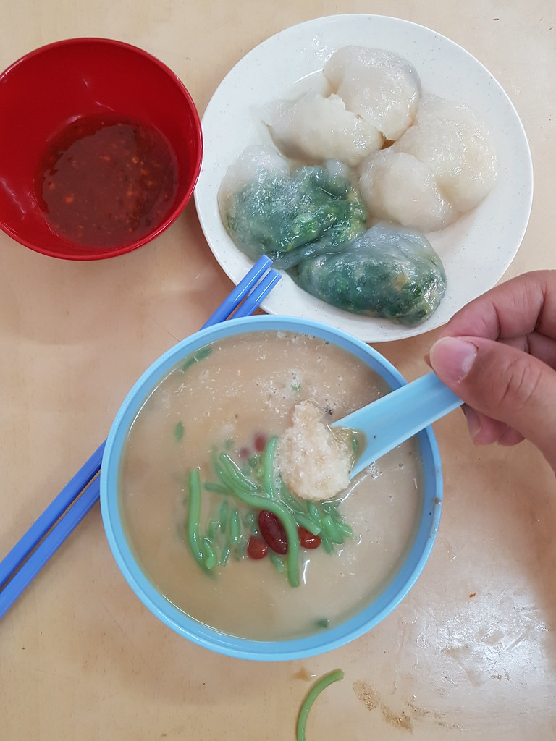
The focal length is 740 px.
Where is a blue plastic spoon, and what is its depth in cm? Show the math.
Position in the image: (399, 415)
Endpoints: (350, 473), (448, 388)
Span in the image = sqrt((448 - 350)**2 + (473 - 388)**2) = 130 px
Real span ~ 5.4 cm
Depth = focal length * real span / span in the image = 740 * 5.4 / 130 = 30.7 cm
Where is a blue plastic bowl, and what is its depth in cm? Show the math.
Position in the image: (204, 629)
Endpoints: (148, 372), (373, 627)
Span in the image = sqrt((373 - 148)**2 + (627 - 372)**2) = 340 px
Real span ~ 14.2 cm
Depth = focal length * real span / span in the image = 740 * 14.2 / 340 = 30.9 cm
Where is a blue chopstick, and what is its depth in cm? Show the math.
Position in the image: (239, 291)
Endpoints: (204, 328), (269, 257)
Span in the image = sqrt((269 - 204)**2 + (328 - 257)**2) = 96 px
Real span ~ 4.6 cm
Depth = focal length * real span / span in the image = 740 * 4.6 / 96 = 35.5 cm
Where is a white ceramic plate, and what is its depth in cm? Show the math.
Position in the image: (438, 77)
Endpoints: (221, 83), (521, 234)
Span in the image = sqrt((521 - 221)**2 + (234 - 83)**2) = 336 px
Real span ~ 16.7 cm
Depth = focal length * real span / span in the image = 740 * 16.7 / 336 = 36.8 cm
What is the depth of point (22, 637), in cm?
34.8
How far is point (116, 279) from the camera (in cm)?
37.6
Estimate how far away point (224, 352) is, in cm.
32.6
